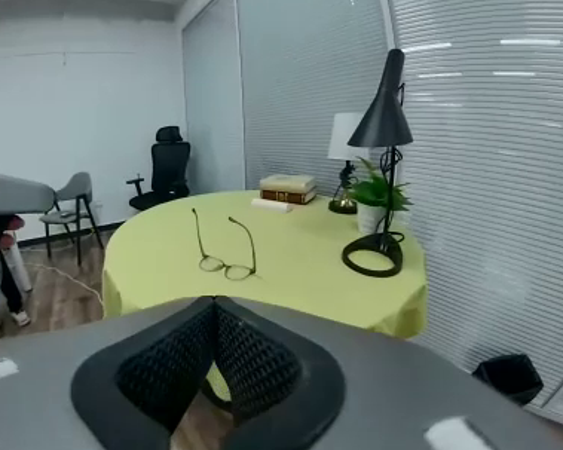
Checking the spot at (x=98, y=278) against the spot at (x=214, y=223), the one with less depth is the spot at (x=214, y=223).
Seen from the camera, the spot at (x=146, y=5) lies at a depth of 1.527 m.
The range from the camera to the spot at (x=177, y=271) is 0.477 m.
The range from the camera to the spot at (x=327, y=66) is 1.030 m.
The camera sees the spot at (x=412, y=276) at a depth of 0.512 m.
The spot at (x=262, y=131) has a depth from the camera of 1.494 m.
